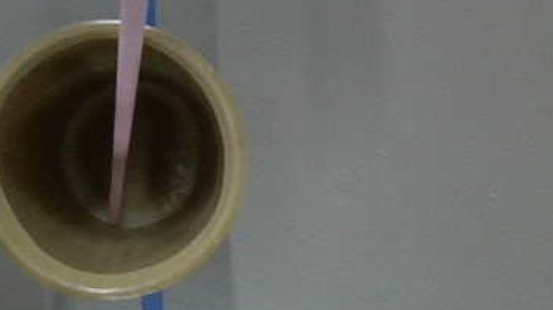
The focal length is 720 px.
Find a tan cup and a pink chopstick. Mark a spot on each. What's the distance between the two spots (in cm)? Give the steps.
Tan cup: at (16, 206), depth ≈ 22.5 cm
Pink chopstick: at (129, 51), depth ≈ 20.5 cm
Gap across the image ≈ 5.9 cm
Depth gap = 22.5 − 20.5 = 2.0 cm
Straight-line distance = √(gap across the image² + depth gap²) = √(5.9² + 2.0²) = 6.2 cm
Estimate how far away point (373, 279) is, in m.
0.345
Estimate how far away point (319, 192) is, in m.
0.343
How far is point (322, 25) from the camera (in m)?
0.341
